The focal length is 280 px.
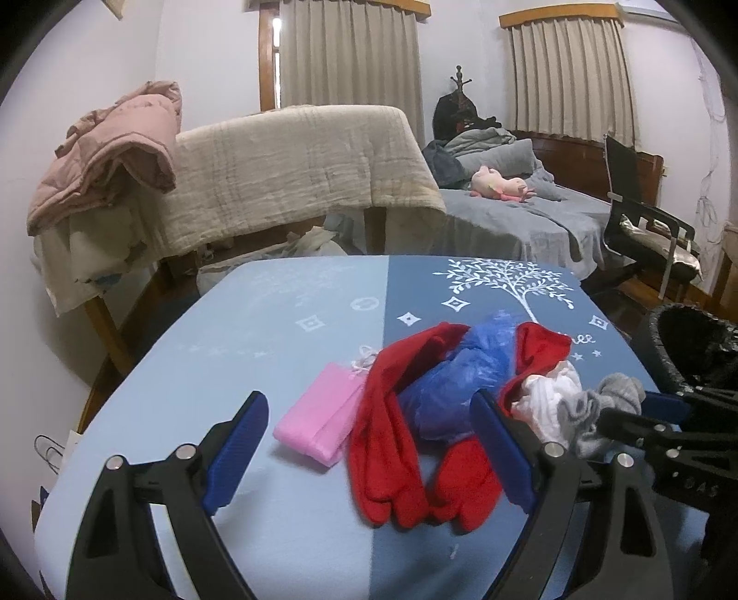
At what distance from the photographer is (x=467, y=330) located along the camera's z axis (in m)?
0.189

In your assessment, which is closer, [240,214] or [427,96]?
[240,214]

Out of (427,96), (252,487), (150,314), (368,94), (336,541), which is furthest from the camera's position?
(427,96)

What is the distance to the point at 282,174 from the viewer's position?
549 millimetres

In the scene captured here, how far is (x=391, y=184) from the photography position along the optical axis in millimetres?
638

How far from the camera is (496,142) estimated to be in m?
1.374

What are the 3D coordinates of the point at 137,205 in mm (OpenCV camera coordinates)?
(-497, -233, 418)

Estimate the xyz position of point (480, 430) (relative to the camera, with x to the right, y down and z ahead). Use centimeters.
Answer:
(4.3, 4.5, 9.8)

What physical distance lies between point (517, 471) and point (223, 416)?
0.685 ft

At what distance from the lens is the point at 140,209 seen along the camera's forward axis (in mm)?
431

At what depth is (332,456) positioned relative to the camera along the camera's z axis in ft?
0.492

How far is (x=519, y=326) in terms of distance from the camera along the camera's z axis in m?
0.241

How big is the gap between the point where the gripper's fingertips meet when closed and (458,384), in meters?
0.053

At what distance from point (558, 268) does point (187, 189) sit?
0.743 metres

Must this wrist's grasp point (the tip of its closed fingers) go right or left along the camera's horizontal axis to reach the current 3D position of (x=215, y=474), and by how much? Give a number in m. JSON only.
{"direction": "left", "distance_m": 0.044}

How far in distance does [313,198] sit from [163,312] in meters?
1.314

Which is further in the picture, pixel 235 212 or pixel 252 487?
pixel 235 212

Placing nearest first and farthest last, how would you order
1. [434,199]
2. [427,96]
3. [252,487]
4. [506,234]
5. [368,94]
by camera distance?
[252,487]
[434,199]
[506,234]
[368,94]
[427,96]

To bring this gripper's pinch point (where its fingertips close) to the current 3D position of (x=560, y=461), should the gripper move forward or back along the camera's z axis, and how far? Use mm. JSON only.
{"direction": "back", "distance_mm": 71}

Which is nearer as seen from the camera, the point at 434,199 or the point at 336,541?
the point at 336,541

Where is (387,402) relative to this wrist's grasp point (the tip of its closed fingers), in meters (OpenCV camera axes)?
(0.011, 0.020, 0.040)

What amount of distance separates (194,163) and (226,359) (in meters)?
0.477

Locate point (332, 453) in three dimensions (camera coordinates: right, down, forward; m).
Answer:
(-0.021, 0.081, 0.149)

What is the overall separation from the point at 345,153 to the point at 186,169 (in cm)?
36.5

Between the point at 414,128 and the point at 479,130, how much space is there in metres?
1.276

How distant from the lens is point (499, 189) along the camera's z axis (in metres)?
1.087

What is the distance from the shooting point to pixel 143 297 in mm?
1263
